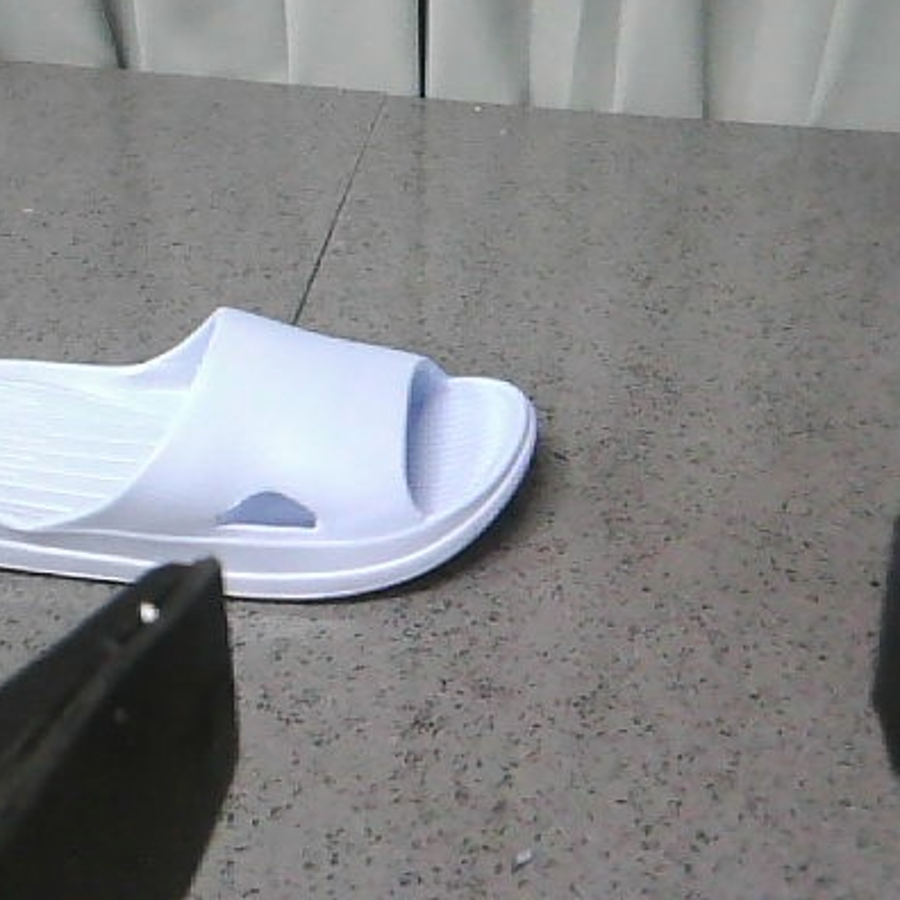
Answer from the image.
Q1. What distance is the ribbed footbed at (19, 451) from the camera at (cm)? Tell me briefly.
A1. Roughly 40 cm from the viewpoint.

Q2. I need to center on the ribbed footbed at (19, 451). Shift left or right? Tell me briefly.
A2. It's left for the ribbed footbed at (19, 451).

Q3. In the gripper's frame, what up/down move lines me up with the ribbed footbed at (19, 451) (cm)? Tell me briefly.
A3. Move 11 cm down.

